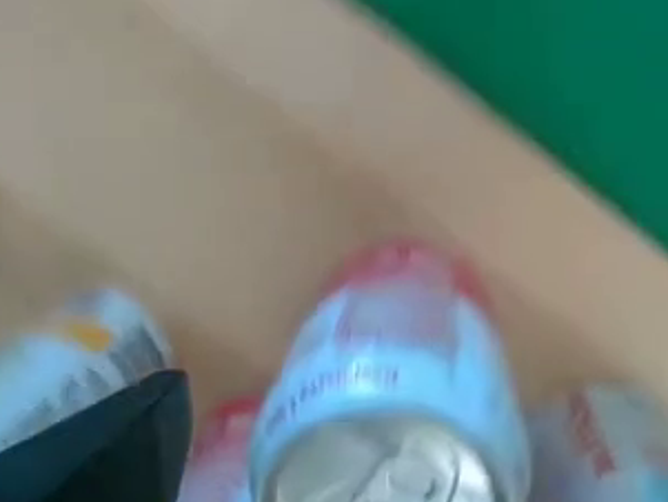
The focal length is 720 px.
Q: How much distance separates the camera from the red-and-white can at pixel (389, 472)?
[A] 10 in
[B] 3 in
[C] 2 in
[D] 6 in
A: D
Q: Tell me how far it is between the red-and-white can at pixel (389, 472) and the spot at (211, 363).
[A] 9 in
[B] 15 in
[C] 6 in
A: C
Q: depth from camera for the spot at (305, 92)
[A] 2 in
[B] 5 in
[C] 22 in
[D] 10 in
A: D
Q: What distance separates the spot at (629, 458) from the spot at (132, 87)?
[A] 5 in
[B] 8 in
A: B
